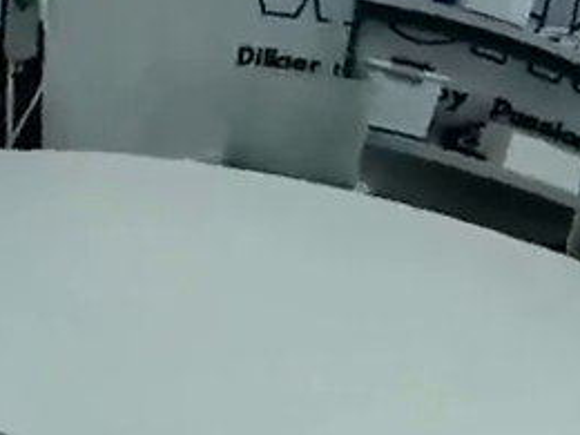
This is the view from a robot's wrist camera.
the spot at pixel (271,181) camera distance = 712 mm
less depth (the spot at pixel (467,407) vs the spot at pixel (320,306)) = the spot at pixel (467,407)
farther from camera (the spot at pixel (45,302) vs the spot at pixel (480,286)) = the spot at pixel (480,286)
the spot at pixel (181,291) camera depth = 391 mm
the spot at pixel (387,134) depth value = 1720 mm
